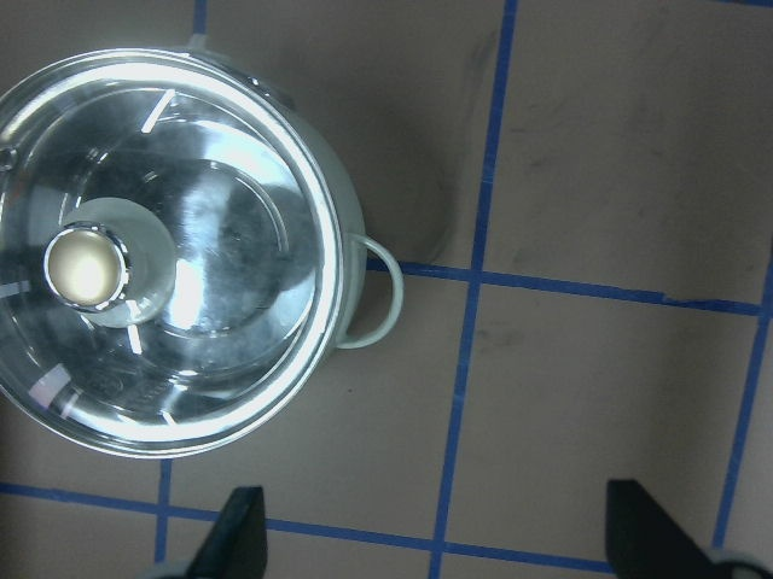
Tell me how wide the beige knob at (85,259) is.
about 3.9cm

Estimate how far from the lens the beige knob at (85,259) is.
about 26.8cm

